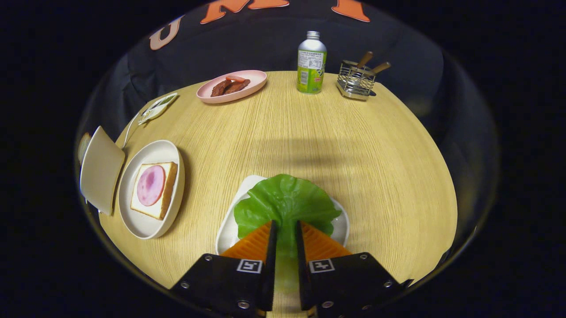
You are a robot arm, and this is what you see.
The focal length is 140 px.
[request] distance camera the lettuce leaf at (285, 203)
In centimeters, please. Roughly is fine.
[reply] Maybe 15 cm.
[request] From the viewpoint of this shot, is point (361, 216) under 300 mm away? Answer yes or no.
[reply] Yes
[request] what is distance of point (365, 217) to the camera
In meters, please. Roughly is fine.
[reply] That's 0.16 m.
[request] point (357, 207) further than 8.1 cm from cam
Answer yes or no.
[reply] Yes
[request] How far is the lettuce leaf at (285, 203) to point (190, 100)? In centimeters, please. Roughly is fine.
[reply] Roughly 46 cm in a straight line.
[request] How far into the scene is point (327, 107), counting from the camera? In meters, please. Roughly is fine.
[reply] Its depth is about 0.28 m.
